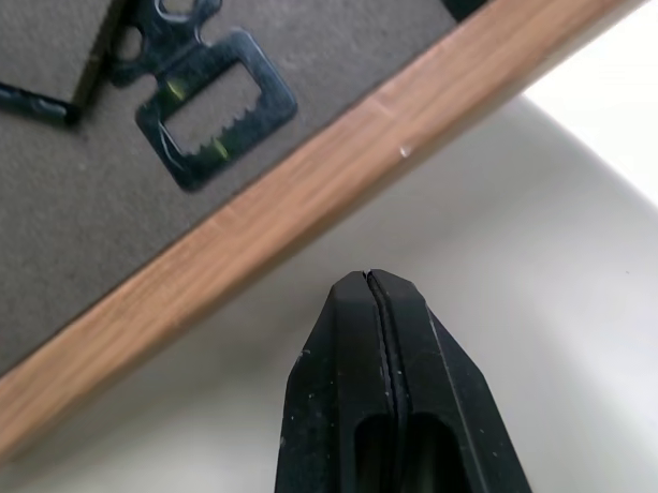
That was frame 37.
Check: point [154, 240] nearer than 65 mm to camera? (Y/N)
N.
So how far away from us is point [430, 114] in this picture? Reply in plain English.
I'd estimate 75 mm.
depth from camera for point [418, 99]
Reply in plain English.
75 mm.
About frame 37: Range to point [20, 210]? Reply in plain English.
Point [20, 210] sits about 96 mm away.
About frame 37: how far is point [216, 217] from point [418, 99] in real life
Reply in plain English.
Somewhere around 44 mm.
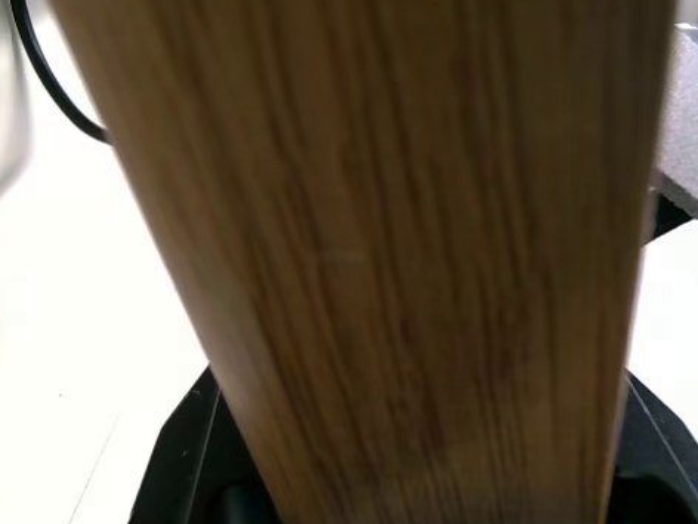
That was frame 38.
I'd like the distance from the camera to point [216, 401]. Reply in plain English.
Approximately 70 mm.
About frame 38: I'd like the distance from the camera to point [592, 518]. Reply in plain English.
Around 61 mm.
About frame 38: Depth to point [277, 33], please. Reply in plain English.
Looks like 37 mm.
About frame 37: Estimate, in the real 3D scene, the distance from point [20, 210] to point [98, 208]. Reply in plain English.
I get 23 mm.
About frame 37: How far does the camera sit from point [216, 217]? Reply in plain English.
Roughly 82 mm.
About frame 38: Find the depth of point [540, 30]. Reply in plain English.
I'd estimate 39 mm.
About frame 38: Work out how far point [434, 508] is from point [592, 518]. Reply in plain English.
Around 16 mm.
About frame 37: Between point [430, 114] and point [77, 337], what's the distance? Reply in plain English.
My estimate is 81 mm.
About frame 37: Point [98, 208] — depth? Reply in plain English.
About 89 mm.
